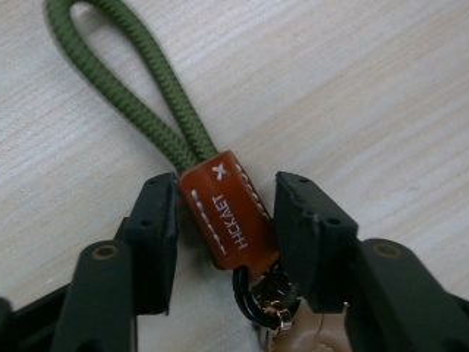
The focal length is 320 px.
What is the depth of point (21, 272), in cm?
10.6
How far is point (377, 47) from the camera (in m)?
0.11
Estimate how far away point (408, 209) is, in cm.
11.9
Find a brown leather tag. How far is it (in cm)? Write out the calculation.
Location: (220, 195)
Endpoints: (204, 163), (259, 275)
Apparent size = sqrt((259 - 204)^2 + (275 - 163)^2) = 125 px
Physical size ≈ 3.7 cm
Depth = focal length * physical size / apparent size = 320 * 3.7 / 125 = 9.5 cm
